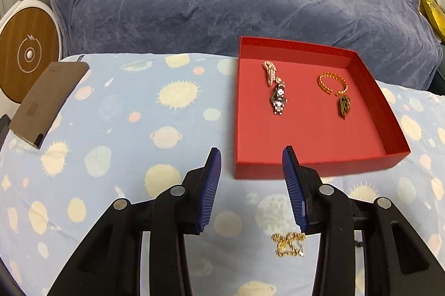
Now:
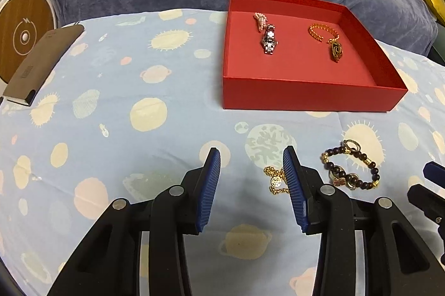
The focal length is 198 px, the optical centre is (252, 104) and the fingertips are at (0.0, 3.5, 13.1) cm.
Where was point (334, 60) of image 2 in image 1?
[342, 116]
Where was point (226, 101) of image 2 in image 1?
[238, 175]
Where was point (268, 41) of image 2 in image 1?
[277, 99]
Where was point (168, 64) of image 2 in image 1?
[178, 126]
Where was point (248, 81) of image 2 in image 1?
[260, 165]
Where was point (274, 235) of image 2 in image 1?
[278, 288]
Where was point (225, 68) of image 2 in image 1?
[236, 142]
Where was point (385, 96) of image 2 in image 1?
[389, 159]
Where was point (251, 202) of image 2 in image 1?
[259, 263]
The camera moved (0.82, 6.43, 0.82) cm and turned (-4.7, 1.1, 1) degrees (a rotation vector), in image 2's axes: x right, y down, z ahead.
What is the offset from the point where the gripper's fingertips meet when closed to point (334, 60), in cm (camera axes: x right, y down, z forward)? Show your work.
Match in image 1: (342, 116)
Lens distortion: too large to triangulate
Depth by eye ≈ 29.7 cm
Right of the camera ≈ 13.4 cm
Down from the camera ≈ -7.2 cm
From the fingertips = (right, down, depth) - fingertips = (13.4, -7.2, 29.7) - (0.0, 3.5, 13.1) = (13.4, -10.7, 16.6) cm
Between the fingers? no
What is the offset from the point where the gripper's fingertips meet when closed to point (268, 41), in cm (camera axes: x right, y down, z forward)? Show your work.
Match in image 1: (277, 99)
Lens distortion: too large to triangulate
Depth by eye ≈ 28.9 cm
Right of the camera ≈ 2.4 cm
Down from the camera ≈ -9.7 cm
From the fingertips = (right, down, depth) - fingertips = (2.4, -9.7, 28.9) - (0.0, 3.5, 13.1) = (2.4, -13.2, 15.8) cm
Between the fingers? no
